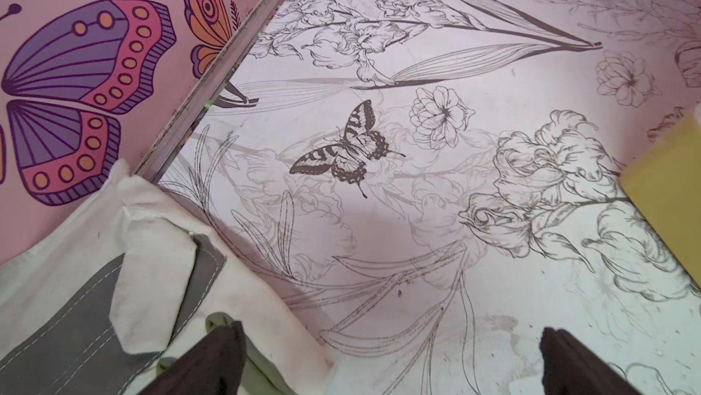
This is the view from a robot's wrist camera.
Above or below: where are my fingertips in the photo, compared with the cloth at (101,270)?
The fingertips appear below the cloth at (101,270) in the photo.
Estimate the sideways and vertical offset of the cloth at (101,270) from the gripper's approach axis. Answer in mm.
Move 198 mm to the left and 69 mm down.
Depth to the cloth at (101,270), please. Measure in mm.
215 mm from the camera.
